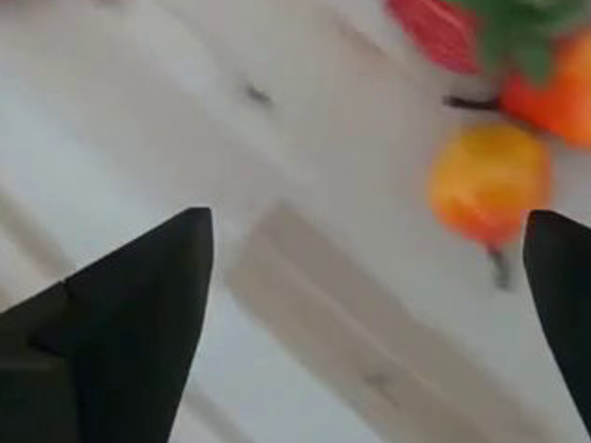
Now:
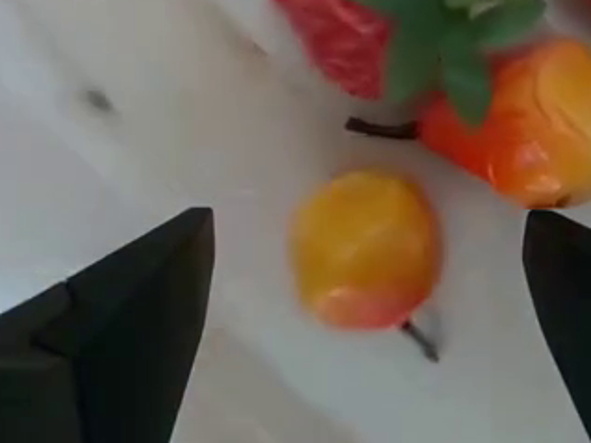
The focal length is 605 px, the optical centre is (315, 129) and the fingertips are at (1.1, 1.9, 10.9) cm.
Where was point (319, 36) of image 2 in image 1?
[425, 32]
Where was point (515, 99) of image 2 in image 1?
[572, 70]
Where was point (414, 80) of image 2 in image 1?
[497, 59]
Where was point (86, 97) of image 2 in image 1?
[250, 95]
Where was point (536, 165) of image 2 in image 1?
out of view
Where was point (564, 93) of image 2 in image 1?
out of view
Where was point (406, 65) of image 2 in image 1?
[490, 48]
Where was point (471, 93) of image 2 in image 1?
[538, 68]
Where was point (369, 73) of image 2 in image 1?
[465, 55]
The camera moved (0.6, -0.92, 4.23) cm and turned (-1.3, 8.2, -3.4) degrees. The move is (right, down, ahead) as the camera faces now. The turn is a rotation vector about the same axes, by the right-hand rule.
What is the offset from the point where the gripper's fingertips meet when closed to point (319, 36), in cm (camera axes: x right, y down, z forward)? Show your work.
In image 1: (425, 32)
Lens distortion: small
Corrected for the turn = (425, 32) rotated by (1.3, -8.2, 3.4) degrees = (343, 24)
Disparity in x = 343 - 319 = 24 px
Pixels from centre = 343 - 315 = 28 px
Depth = (focal length * move right - pixels from centre * move ahead) / disparity = (605 * 0.6 - 28 * 4.23) / 24 = (363 - 118.44) / 24 = 244.56 / 24 = 10.2 cm
Right of the camera = (x - centre x) * depth / focal length = (319 - 315) * 10.2 / 605 = 0.1 cm
Down from the camera = (y - centre y) * depth / focal length = (36 - 129) * 10.2 / 605 = -1.6 cm
Offset = (right, down, depth) - fingertips = (0.1, -1.6, 10.2) - (1.1, 1.9, 10.9) = (-1.0, -3.5, -0.7) cm
Between the fingers? no
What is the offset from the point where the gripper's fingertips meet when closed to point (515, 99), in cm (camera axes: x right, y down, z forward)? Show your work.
In image 1: (572, 70)
Lens distortion: small
Corrected for the turn = (572, 70) rotated by (1.3, -8.2, 3.4) degrees = (479, 71)
Disparity in x = 479 - 515 = -36 px
Pixels from centre = 479 - 315 = 164 px
Depth = (focal length * move right - pixels from centre * move ahead) / disparity = (605 * 0.6 - 164 * 4.23) / (-36) = (363 - 693.72) / (-36) = -330.72 / (-36) = 9.2 cm
Right of the camera = (x - centre x) * depth / focal length = (515 - 315) * 9.2 / 605 = 3.0 cm
Down from the camera = (y - centre y) * depth / focal length = (99 - 129) * 9.2 / 605 = -0.5 cm
Offset = (right, down, depth) - fingertips = (3.0, -0.5, 9.2) - (1.1, 1.9, 10.9) = (1.9, -2.4, -1.7) cm
Between the fingers? no
